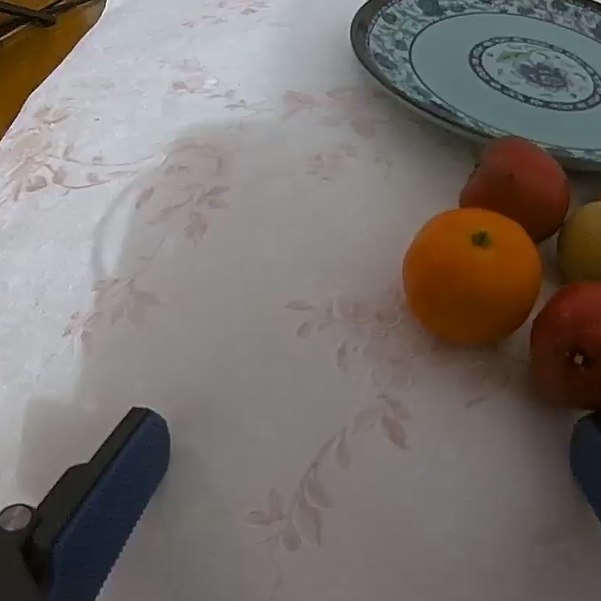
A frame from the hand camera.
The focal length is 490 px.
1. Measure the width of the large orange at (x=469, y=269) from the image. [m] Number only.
0.034
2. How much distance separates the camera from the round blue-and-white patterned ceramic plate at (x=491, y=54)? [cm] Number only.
21.3
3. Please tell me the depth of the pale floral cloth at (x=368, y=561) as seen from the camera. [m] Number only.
0.096
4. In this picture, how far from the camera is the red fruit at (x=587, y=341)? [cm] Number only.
9.8
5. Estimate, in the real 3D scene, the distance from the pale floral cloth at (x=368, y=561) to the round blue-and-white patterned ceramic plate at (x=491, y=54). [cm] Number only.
21.6
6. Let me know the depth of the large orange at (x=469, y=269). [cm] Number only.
11.0
